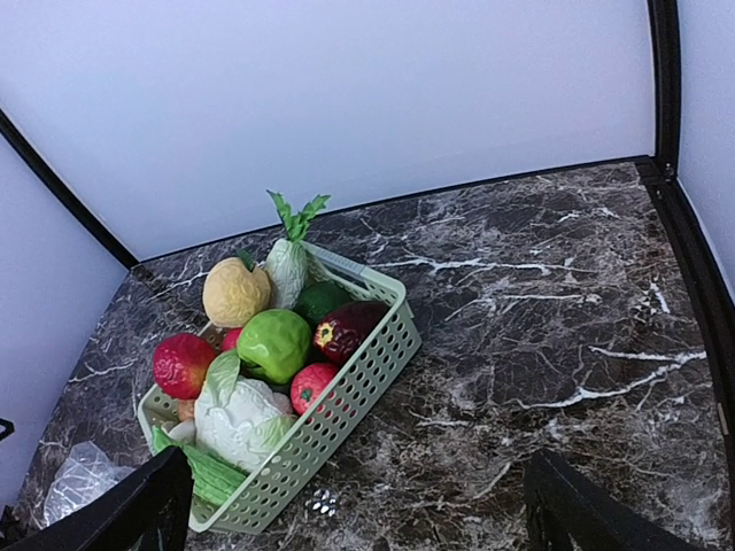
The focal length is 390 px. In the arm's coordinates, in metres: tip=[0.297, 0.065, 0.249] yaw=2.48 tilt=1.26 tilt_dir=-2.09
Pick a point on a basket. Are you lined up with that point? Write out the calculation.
Basket: pixel (392, 344)
Where the gripper would land if lowered vertically: (486, 540)
Gap right in the image ≈ -0.054 m
Gap up in the image ≈ 0.181 m
Image right, in the arm's axes = (cos(yaw), sin(yaw)) = (cos(2.48), sin(2.48)) = (-0.789, 0.614)
Image up, in the arm's axes = (-sin(yaw), cos(yaw)) = (-0.614, -0.789)
Move = gap right × image right + gap up × image up = -0.054 × (-0.789, 0.614) + 0.181 × (-0.614, -0.789) = (-0.069, -0.176) m
Goal = tip + move = (0.297, 0.065) + (-0.069, -0.176) = (0.228, -0.111) m
Length of the move = √((-0.069)² + (-0.176)²) = 0.189 m
Lined up (within 0.02 m)? 0.189 ≥ 0.02, so no
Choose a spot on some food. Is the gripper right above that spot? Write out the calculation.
Food: pixel (182, 356)
Where the gripper would land if lowered vertically: (486, 540)
Gap right in the image ≈ -0.255 m
Gap up in the image ≈ 0.174 m
Image right, in the arm's axes = (cos(yaw), sin(yaw)) = (cos(2.48), sin(2.48)) = (-0.789, 0.614)
Image up, in the arm's axes = (-sin(yaw), cos(yaw)) = (-0.614, -0.789)
Move = gap right × image right + gap up × image up = -0.255 × (-0.789, 0.614) + 0.174 × (-0.614, -0.789) = (0.094, -0.294) m
Goal = tip + move = (0.297, 0.065) + (0.094, -0.294) = (0.391, -0.229) m
Length of the move = √(0.094² + (-0.294)²) = 0.309 m
Lined up (within 0.02 m)? 0.309 ≥ 0.02, so no
